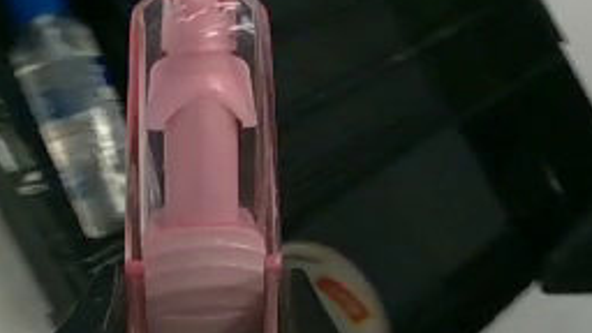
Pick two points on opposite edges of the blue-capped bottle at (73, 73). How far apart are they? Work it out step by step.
True size ≈ 3.3 cm
Endpoints: (25, 94), (102, 61)
Apparent size = √((102 - 25)² + (94 - 61)²) = 84 px
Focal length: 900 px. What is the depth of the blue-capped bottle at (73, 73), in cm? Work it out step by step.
Distance = focal length · true size / apparent size = 900 · 3.3 / 84 = 35.4 cm
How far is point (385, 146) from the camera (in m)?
0.47
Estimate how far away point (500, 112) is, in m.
0.52
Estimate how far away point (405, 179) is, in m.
0.48
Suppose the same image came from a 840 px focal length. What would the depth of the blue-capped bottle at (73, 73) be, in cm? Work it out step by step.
Distance = focal length · true size / apparent size = 840 · 3.3 / 84 = 33.0 cm
